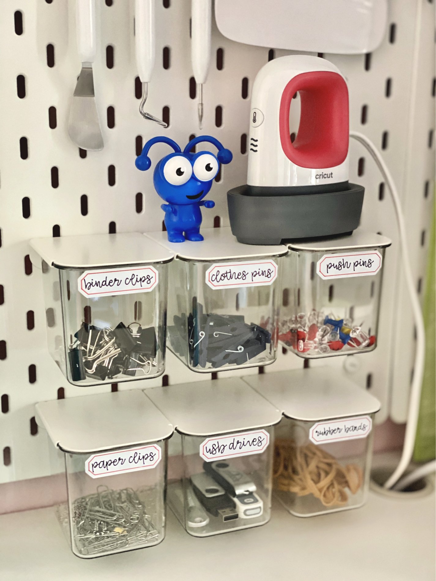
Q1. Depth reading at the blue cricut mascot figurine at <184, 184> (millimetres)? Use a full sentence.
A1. The blue cricut mascot figurine at <184, 184> is at a depth of 672 mm.

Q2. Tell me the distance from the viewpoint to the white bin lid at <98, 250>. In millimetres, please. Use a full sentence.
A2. Measured from the camera, the white bin lid at <98, 250> is 659 mm away.

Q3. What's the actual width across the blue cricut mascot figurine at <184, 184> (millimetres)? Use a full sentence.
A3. From the image, the width of the blue cricut mascot figurine at <184, 184> is estimated at 68 mm.

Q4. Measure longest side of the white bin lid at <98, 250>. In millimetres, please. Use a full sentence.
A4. Measured end to end, the white bin lid at <98, 250> is approximately 92 mm.

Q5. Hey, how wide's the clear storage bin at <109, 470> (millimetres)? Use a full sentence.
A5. Edge to edge, the clear storage bin at <109, 470> spans 69 mm.

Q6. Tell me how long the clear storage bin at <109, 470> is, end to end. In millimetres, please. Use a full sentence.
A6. End to end, the clear storage bin at <109, 470> spans about 107 mm.

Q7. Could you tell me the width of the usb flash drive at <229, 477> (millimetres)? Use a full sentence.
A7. The true width of the usb flash drive at <229, 477> is 16 mm.

